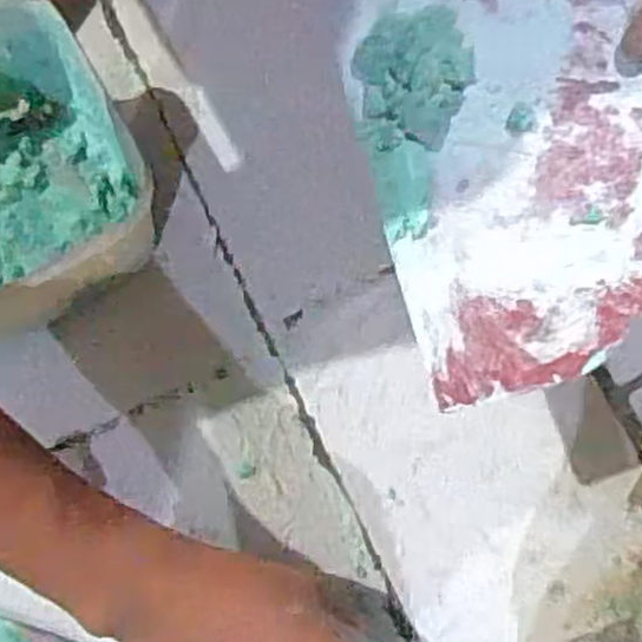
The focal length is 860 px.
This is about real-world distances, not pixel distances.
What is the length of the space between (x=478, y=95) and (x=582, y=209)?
0.057 meters

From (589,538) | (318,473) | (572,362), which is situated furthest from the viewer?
(318,473)

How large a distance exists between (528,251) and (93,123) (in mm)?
263

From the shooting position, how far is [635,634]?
0.374m

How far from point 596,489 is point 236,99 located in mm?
269

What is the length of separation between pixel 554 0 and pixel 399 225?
112 millimetres

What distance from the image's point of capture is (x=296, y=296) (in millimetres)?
444

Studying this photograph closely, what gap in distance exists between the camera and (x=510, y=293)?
30.3 centimetres

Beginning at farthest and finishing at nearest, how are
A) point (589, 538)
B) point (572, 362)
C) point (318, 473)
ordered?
point (318, 473), point (589, 538), point (572, 362)

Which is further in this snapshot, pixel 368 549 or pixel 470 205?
pixel 368 549

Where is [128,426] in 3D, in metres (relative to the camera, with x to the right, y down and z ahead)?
(-0.099, 0.054, 0.437)

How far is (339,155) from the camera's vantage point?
445 millimetres

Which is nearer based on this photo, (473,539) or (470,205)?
(470,205)

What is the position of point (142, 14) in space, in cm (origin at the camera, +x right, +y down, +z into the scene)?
(-10.1, -17.2, 48.6)

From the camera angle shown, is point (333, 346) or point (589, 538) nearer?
point (589, 538)

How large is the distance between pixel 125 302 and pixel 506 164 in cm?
22.3

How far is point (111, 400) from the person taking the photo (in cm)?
44.0

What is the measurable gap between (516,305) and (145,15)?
296 mm

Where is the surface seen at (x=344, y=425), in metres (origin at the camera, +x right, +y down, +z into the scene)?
(0.011, 0.052, 0.427)

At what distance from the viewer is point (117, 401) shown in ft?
1.444

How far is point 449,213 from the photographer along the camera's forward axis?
0.310m

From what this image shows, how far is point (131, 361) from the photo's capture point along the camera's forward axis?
1.465ft

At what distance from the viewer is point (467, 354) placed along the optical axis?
29.6 cm
